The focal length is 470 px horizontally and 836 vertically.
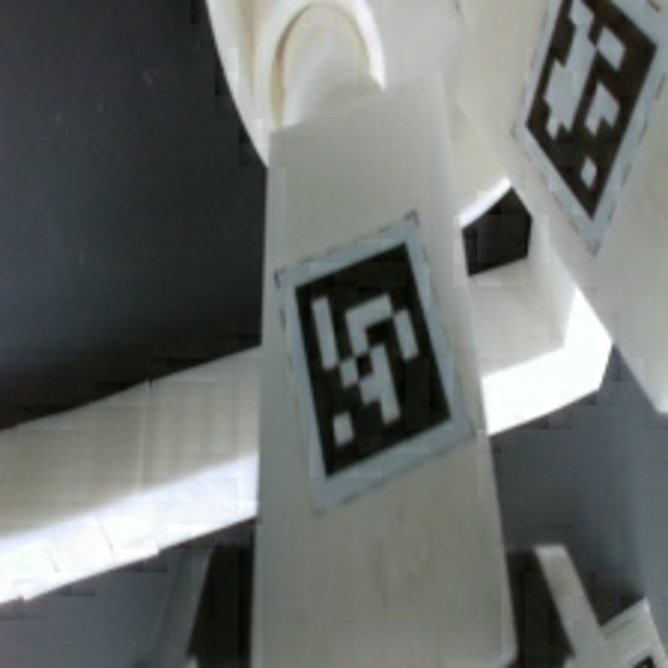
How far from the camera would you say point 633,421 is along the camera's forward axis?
0.808ft

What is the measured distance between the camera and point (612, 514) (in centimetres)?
28.0

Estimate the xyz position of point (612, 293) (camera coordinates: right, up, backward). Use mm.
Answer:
(52, 4, -90)

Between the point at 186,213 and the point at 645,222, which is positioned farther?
the point at 186,213

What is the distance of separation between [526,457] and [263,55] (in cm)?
18.6

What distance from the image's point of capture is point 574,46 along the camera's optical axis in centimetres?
9.2

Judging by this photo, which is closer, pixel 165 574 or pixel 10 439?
pixel 10 439

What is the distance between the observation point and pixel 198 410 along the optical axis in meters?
0.172

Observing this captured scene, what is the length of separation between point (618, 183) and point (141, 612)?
0.236 metres

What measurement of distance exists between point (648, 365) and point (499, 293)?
9.9 centimetres

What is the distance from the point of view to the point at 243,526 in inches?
8.92

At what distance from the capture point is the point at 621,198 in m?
0.086

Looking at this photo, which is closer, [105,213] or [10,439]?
[105,213]

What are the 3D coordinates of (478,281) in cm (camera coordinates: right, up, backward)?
(5.5, 1.0, -18.6)

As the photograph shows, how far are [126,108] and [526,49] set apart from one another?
0.110 m

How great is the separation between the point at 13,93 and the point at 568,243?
14.7cm

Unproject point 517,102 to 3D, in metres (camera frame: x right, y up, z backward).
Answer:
(0.041, 0.029, -0.108)

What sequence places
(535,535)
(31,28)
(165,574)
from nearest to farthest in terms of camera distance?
1. (31,28)
2. (165,574)
3. (535,535)

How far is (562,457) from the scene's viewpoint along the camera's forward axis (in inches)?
9.78

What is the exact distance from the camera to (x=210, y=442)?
16.5 centimetres

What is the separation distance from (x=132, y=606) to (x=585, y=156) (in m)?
0.231

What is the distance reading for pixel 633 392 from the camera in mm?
236

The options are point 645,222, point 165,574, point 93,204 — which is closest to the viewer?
point 645,222
